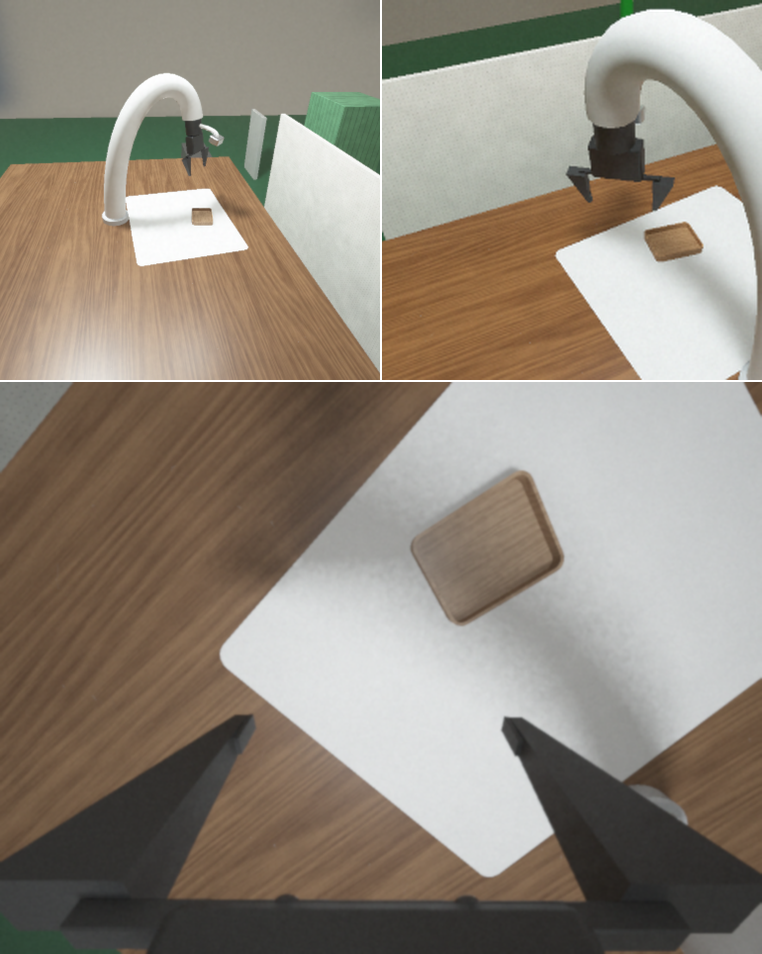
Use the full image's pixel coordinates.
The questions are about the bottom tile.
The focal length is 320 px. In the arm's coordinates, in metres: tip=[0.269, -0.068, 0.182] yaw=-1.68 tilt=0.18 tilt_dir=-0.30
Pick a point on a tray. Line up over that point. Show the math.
Tray: at (488, 549)
Where the gripper would land: (373, 646)
Gap right in the image ≈ 0.085 m
Gap up in the image ≈ 0.075 m
Image right, in the arm's axes = (cos(yaw), sin(yaw)) = (cos(-1.68), sin(-1.68)) = (-0.109, -0.994)
Image up, in the arm's axes = (-sin(yaw), cos(yaw)) = (0.994, -0.109)
Move = gap right × image right + gap up × image up = 0.085 × (-0.109, -0.994) + 0.075 × (0.994, -0.109) = (0.065, -0.093) m
Target = tip + move = (0.269, -0.068) + (0.065, -0.093) = (0.334, -0.161) m
Length of the move = √(0.065² + (-0.093)²) = 0.113 m
Lined up already (within 0.02 m)? 0.113 ≥ 0.02, so no
